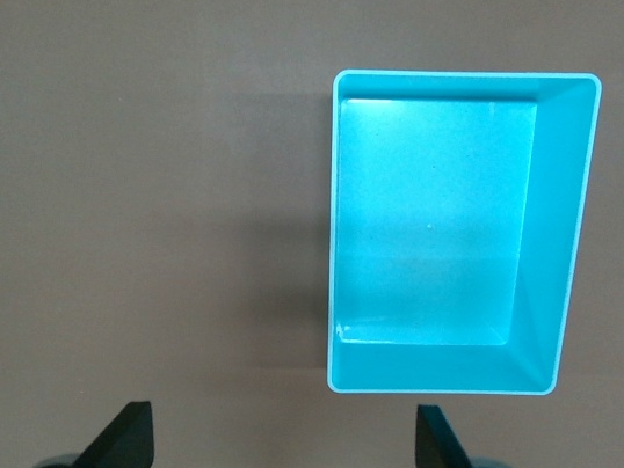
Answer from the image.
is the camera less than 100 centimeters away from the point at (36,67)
yes
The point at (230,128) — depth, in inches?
I'd estimate 20.2 inches.
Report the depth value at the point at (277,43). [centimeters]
I'd estimate 49.3 centimeters.
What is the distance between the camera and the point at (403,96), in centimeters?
About 49.2 centimeters.
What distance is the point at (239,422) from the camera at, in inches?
Estimated at 23.0 inches.
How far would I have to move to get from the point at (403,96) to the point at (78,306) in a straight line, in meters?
Estimated: 0.464 meters.
